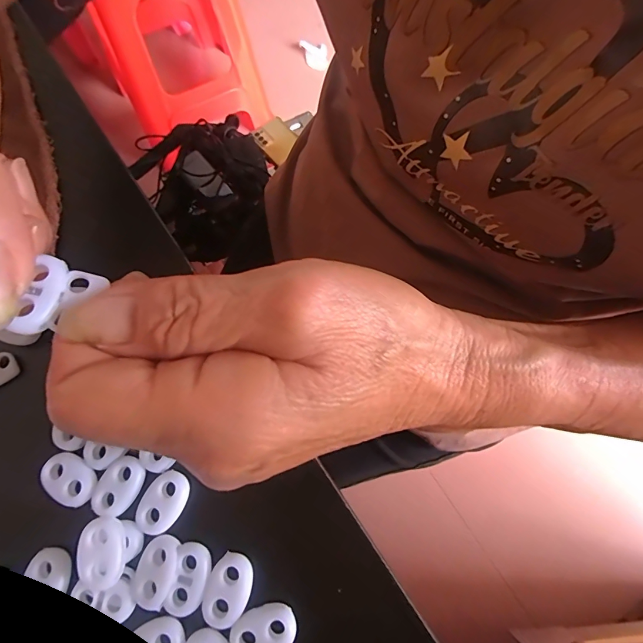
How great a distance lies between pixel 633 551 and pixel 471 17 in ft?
4.087

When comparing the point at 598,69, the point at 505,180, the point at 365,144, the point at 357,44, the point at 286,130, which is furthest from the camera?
the point at 286,130

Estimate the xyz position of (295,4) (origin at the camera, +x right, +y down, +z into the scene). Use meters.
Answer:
(-0.078, -0.952, 1.178)

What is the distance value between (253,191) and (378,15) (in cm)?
52.2

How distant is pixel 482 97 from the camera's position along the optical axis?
0.155 m

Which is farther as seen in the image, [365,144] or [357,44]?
[365,144]

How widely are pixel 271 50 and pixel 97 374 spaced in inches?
54.90

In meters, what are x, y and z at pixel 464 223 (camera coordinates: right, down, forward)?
(0.071, -0.049, 0.196)

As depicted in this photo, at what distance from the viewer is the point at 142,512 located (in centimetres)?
14.6

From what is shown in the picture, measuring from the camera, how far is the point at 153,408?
0.089 m

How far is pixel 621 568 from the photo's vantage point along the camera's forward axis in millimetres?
901

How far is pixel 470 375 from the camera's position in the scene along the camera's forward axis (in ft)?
0.394

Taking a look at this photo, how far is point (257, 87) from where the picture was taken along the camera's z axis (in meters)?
1.063

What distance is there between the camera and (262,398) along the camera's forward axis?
89 mm

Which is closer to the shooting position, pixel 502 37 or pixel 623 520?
pixel 502 37

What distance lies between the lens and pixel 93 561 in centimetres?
13.5

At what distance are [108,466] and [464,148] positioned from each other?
191 millimetres

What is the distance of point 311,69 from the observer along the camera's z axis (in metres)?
1.278

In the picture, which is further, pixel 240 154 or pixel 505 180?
pixel 240 154

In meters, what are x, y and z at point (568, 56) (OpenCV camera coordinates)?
(0.084, -0.091, 0.134)

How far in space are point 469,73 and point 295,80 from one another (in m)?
1.321

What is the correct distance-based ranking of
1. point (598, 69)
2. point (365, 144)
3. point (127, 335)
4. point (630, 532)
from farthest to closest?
1. point (630, 532)
2. point (365, 144)
3. point (598, 69)
4. point (127, 335)

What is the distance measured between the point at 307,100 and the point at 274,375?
1426mm
